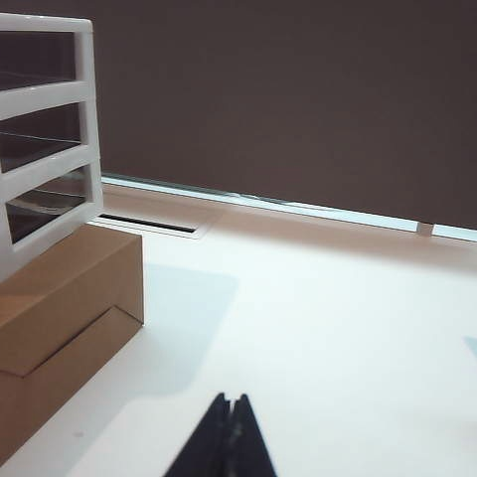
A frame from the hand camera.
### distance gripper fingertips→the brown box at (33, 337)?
23 cm

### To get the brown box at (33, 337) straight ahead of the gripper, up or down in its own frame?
down

